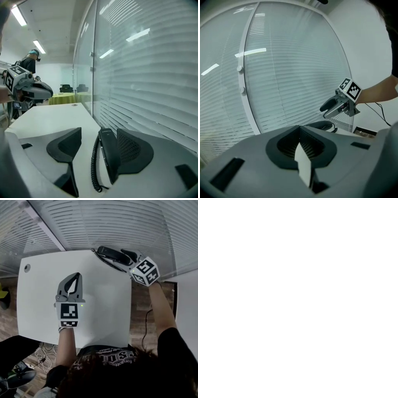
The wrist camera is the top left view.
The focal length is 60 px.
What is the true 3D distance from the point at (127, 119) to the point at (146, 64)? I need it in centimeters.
18 centimeters
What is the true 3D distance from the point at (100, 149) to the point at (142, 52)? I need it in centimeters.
33 centimeters
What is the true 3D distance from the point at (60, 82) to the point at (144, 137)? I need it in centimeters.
440 centimeters
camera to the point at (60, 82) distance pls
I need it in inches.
138 inches
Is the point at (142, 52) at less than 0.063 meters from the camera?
No
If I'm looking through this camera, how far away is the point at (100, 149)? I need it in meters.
0.19 meters
